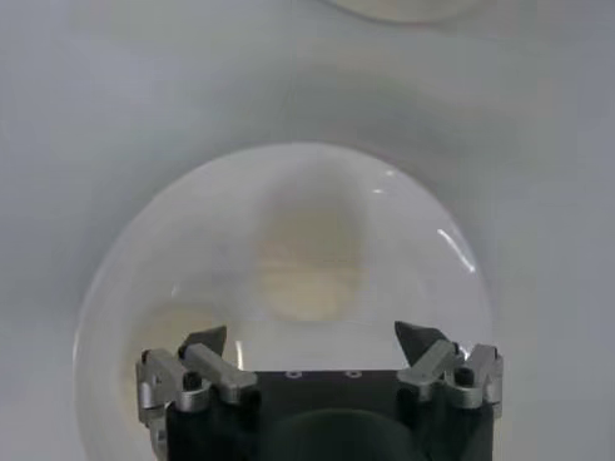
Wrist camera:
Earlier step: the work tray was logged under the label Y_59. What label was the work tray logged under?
Y_59
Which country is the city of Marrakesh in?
Morocco
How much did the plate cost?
I can't tell the plate's price from a photo.
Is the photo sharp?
No, the plate and the things on it look hazy and blurred.
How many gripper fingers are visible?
Two
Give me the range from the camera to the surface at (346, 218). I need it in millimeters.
The picture puts the surface at (346, 218) at a depth of 317 mm.
